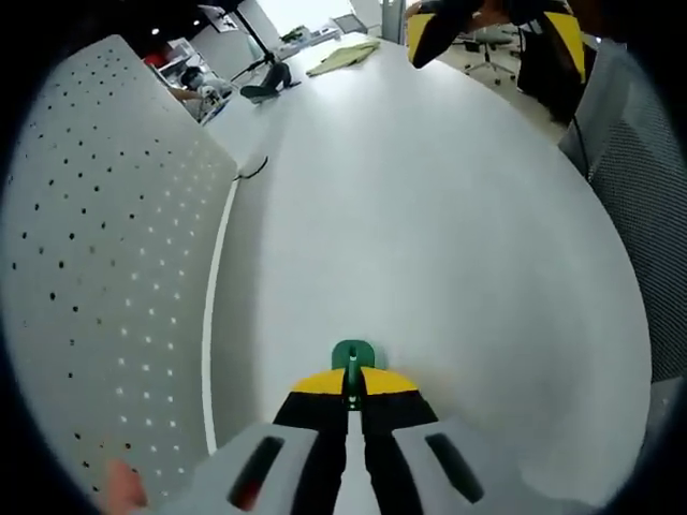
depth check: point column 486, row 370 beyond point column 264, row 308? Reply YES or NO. NO
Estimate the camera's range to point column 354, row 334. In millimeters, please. 154 millimetres
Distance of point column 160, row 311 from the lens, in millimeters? 153 millimetres
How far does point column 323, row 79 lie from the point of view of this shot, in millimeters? 433 millimetres
